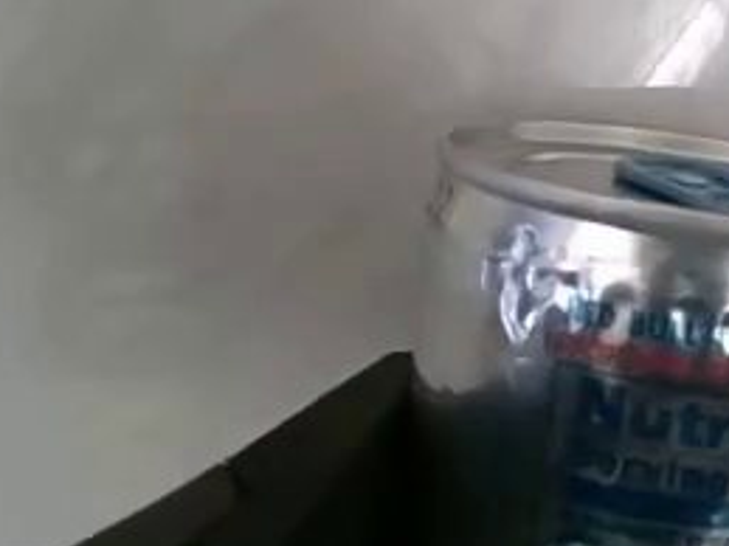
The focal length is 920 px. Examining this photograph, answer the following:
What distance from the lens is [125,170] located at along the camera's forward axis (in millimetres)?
114

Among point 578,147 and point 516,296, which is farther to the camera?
point 578,147

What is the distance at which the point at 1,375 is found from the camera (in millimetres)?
122

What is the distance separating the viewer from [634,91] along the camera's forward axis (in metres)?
0.109

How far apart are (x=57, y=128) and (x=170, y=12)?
1.9cm

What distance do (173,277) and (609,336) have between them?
0.062 metres

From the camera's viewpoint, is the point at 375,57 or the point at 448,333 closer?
the point at 448,333

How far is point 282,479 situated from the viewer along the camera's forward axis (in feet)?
0.246

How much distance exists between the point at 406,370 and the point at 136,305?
3.8 cm

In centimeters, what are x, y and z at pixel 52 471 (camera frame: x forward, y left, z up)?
(12.6, 3.8, -2.5)

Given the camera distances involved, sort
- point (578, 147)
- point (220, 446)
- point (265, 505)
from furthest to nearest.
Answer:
1. point (220, 446)
2. point (578, 147)
3. point (265, 505)

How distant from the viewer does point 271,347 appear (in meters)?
0.121

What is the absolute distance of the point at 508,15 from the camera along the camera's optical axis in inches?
4.23

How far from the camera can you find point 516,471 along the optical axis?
79mm

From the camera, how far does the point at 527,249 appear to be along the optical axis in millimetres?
76

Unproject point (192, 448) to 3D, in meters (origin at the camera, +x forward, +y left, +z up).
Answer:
(0.125, 0.021, -0.023)

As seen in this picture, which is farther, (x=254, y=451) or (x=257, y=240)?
(x=257, y=240)

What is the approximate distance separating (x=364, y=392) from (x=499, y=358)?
0.019 metres

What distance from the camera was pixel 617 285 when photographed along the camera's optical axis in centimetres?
7.2

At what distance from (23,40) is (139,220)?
2.3 cm

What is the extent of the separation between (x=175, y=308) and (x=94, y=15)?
0.035 m

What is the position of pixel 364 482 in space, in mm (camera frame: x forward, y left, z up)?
(83, 0, -18)

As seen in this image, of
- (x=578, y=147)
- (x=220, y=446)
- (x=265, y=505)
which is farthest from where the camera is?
(x=220, y=446)
